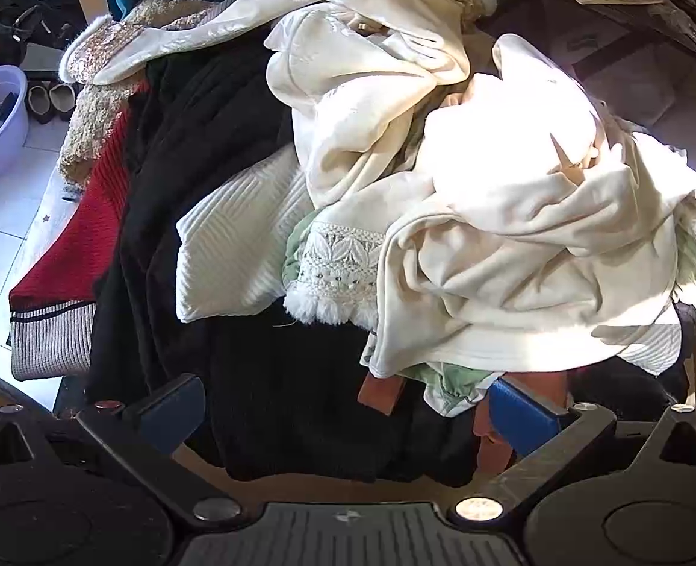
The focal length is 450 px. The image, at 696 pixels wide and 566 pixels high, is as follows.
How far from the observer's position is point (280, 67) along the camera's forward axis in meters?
0.350

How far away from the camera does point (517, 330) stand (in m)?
0.369

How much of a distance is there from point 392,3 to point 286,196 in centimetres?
20.2

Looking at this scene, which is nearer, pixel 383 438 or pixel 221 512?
pixel 221 512

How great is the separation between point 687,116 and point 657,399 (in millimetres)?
905

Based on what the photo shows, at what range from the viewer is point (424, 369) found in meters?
0.427

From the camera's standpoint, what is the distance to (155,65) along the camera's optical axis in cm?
44.0

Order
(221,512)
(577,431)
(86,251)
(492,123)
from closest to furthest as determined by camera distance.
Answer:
(221,512) < (577,431) < (492,123) < (86,251)

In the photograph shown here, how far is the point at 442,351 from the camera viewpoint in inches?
16.04

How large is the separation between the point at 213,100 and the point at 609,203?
0.371 metres

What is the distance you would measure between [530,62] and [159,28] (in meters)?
0.492

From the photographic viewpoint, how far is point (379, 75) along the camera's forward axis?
33.6cm

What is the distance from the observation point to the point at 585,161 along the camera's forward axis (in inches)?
12.21

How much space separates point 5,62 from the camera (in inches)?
42.23

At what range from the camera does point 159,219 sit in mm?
364

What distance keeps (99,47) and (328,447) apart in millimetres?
579

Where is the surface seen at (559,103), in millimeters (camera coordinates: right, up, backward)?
(163, 137, -299)

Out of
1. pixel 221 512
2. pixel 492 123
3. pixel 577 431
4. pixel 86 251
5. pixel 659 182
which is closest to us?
pixel 221 512

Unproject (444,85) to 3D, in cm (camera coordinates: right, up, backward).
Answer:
(8.6, 17.5, -36.7)

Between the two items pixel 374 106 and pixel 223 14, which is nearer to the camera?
pixel 374 106

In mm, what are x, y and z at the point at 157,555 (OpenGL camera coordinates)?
(-26, -37, -49)

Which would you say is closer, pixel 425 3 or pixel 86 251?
pixel 425 3

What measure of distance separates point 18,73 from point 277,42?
1239 millimetres
